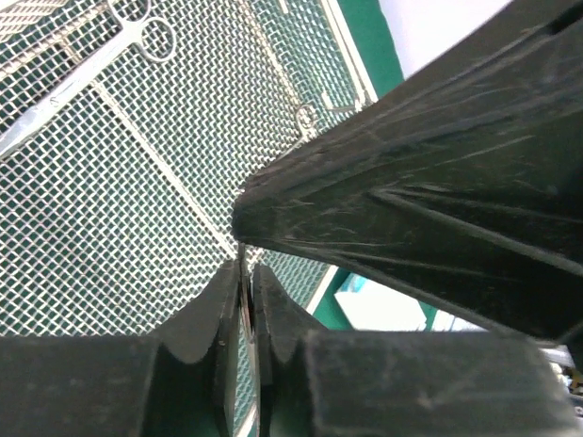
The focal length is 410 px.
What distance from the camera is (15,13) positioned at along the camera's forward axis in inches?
6.42

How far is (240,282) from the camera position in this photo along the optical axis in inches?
4.60

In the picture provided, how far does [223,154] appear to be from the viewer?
0.314 meters

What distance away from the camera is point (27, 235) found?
20.7 cm

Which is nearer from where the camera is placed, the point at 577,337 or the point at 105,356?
the point at 105,356

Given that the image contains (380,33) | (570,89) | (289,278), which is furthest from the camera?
(380,33)

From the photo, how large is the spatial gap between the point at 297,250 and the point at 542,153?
0.055 m

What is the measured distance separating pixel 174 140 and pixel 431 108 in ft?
0.755

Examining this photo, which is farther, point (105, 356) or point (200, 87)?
point (200, 87)

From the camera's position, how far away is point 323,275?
1.054 ft

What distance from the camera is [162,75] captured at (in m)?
0.271

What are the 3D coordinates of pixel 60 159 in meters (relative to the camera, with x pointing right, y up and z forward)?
(-0.133, 0.034, 0.222)

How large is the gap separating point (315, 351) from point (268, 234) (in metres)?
0.068

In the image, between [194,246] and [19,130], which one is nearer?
[19,130]

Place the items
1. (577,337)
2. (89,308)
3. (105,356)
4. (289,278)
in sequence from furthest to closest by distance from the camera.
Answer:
1. (289,278)
2. (89,308)
3. (577,337)
4. (105,356)

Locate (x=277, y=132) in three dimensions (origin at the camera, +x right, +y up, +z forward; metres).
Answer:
(-0.013, 0.076, 0.359)

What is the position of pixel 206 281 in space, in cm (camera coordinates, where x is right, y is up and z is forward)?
(-6.4, -4.7, 30.3)

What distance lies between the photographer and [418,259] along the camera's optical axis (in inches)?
4.09

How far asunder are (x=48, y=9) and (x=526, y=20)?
0.768 ft

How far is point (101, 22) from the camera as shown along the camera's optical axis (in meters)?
0.238

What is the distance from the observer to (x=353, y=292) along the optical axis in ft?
1.354

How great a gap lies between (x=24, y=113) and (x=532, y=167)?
0.227 m

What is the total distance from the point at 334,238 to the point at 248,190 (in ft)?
0.080
